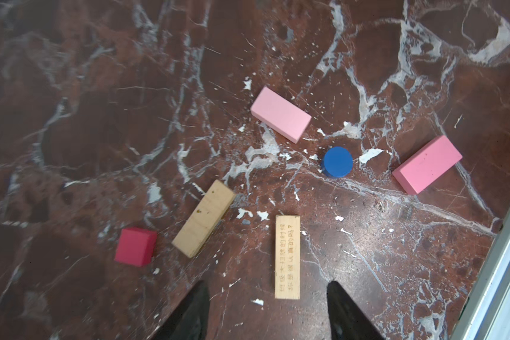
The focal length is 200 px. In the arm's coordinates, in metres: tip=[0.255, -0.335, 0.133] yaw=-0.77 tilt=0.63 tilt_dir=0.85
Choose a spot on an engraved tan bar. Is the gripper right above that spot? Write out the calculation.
Engraved tan bar: at (287, 257)
Where the gripper would land: (272, 249)
Offset right in the picture ≈ 0.014 m
Offset up in the picture ≈ -0.006 m
Picture right, in the arm's axes = (cos(yaw), sin(yaw)) = (cos(-0.77), sin(-0.77)) = (0.718, -0.696)
Picture up, in the arm's axes = (-sin(yaw), cos(yaw)) = (0.696, 0.718)
Move = offset right × picture right + offset up × picture up = 0.014 × (0.718, -0.696) + (-0.006) × (0.696, 0.718) = (0.006, -0.014) m
Target = tip + move = (0.255, -0.335) + (0.006, -0.014) = (0.261, -0.349) m
Distance to move = √(0.006² + (-0.014)²) = 0.015 m
Lined up (within 0.02 m)? 0.015 < 0.02, so yes
